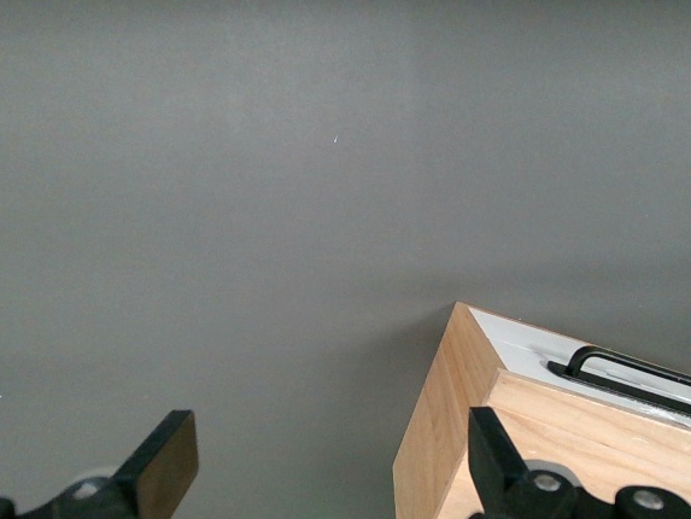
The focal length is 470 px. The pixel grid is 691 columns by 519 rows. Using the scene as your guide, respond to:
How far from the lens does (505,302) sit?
1.955ft

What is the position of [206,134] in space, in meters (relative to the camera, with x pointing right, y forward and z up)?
(-0.168, 0.575, 0.152)

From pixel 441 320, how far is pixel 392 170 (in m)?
0.20

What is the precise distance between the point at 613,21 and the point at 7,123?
0.73 meters

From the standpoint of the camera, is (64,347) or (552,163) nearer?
(552,163)

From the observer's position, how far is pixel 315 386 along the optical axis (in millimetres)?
636

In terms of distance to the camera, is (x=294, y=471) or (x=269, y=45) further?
(x=294, y=471)

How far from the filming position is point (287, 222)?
0.59 meters

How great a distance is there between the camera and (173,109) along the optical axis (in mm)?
571

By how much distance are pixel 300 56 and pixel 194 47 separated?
125 millimetres

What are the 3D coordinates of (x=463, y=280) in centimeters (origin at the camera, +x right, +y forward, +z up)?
(15.2, 59.4, -2.7)

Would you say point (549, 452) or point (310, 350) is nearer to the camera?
point (549, 452)

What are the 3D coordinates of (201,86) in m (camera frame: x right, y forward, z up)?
(-0.171, 0.563, 0.206)

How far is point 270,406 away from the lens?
645 mm

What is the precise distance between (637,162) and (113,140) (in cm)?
64.0

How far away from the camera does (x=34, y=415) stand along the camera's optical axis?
2.195ft

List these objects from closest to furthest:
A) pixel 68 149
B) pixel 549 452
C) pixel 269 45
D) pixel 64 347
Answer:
pixel 549 452, pixel 269 45, pixel 68 149, pixel 64 347

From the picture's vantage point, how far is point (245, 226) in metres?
0.59

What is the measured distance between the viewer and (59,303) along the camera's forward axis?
0.63m

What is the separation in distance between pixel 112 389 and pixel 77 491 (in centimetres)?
61.9

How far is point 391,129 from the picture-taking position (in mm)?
561

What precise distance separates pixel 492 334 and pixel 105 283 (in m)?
0.49

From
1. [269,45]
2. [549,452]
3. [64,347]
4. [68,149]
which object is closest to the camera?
[549,452]
